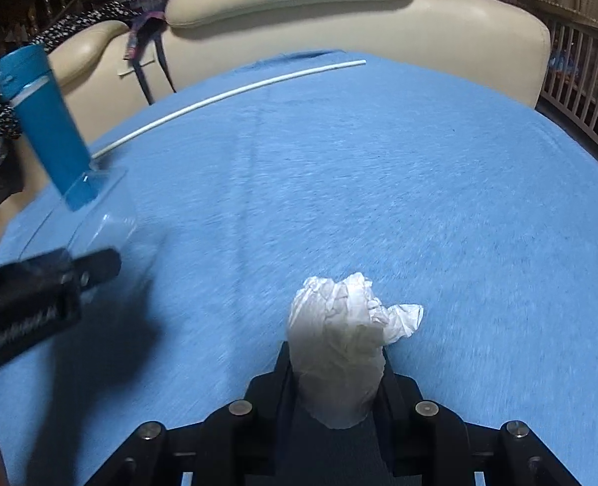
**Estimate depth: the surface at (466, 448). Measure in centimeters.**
roughly 5.0 cm

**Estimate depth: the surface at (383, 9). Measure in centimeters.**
roughly 46.3 cm

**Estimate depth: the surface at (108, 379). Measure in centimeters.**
roughly 16.3 cm

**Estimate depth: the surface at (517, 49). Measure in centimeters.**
roughly 44.8 cm

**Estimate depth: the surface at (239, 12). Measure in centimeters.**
roughly 47.2 cm

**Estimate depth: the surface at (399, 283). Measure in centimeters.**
roughly 18.3 cm

